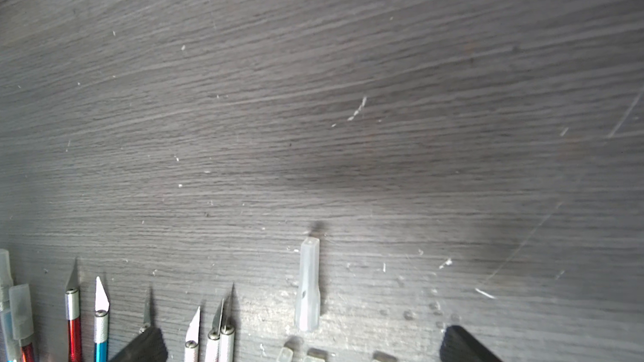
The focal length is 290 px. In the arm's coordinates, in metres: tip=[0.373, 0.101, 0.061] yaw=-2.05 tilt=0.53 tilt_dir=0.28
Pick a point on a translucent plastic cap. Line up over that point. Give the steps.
Translucent plastic cap: at (307, 306)
Going straight down, the gripper lands at: (349, 279)
Gap right in the picture: about -0.018 m
Gap up in the picture: about -0.011 m
Picture right, in the arm's axes = (cos(yaw), sin(yaw)) = (cos(-2.05), sin(-2.05)) = (-0.461, -0.887)
Picture up, in the arm's axes = (-sin(yaw), cos(yaw)) = (0.887, -0.461)
Move = gap right * picture right + gap up * picture up = -0.018 * (-0.461, -0.887) + (-0.011) * (0.887, -0.461) = (-0.001, 0.021) m
New position = tip + move = (0.373, 0.101) + (-0.001, 0.021) = (0.372, 0.122) m
Distance to move = sqrt((-0.001)^2 + 0.021^2) = 0.021 m
Lined up to begin with (within 0.02 m)? 0.021 >= 0.02, so no
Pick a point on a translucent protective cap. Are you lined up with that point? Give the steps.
Translucent protective cap: at (0, 257)
Going straight down, the gripper lands at: (349, 279)
Gap right in the picture: about -0.298 m
Gap up in the picture: about -0.027 m (measured in the arm's xy plane; from this camera angle, the point appears above the landing spot)
Picture right, in the arm's axes = (cos(yaw), sin(yaw)) = (cos(-2.05), sin(-2.05)) = (-0.461, -0.887)
Picture up, in the arm's axes = (-sin(yaw), cos(yaw)) = (0.887, -0.461)
Move = gap right * picture right + gap up * picture up = -0.298 * (-0.461, -0.887) + (-0.027) * (0.887, -0.461) = (0.113, 0.277) m
New position = tip + move = (0.373, 0.101) + (0.113, 0.277) = (0.486, 0.378) m
Distance to move = sqrt(0.113^2 + 0.277^2) = 0.299 m
Lined up (within 0.02 m)? 0.299 >= 0.02, so no
